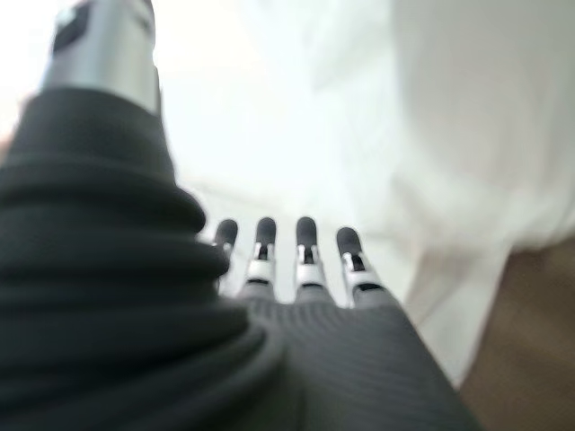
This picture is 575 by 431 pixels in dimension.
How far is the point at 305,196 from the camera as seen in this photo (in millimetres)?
385

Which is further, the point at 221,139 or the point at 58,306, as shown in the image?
the point at 221,139

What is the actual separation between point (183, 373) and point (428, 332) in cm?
45.2

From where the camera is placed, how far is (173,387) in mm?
50

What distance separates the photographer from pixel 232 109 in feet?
1.626

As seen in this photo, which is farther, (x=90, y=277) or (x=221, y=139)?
(x=221, y=139)

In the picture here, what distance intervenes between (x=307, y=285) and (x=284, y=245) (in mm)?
425

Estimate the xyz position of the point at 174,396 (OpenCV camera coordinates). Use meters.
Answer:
(-0.016, 0.033, 0.049)

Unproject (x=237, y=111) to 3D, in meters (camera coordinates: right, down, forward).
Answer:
(-0.047, -0.191, 0.483)

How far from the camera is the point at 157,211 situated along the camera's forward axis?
6.1 cm

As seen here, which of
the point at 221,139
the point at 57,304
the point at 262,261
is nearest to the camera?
the point at 57,304

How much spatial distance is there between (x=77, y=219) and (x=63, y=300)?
0.049 feet

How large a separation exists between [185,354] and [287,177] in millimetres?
366

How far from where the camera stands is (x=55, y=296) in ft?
0.157

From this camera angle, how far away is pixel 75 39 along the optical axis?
60 mm

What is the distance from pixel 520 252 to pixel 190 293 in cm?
47.4

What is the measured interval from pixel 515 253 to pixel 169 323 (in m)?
0.480

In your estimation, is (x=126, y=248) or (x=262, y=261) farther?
(x=262, y=261)

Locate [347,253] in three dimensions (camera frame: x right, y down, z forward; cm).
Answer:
(4.2, 1.8, 13.4)

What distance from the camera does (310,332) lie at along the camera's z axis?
0.078 m

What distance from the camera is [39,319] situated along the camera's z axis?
0.153 feet

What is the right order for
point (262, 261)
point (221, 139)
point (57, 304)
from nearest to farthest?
point (57, 304) → point (262, 261) → point (221, 139)

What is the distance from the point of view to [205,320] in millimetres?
58
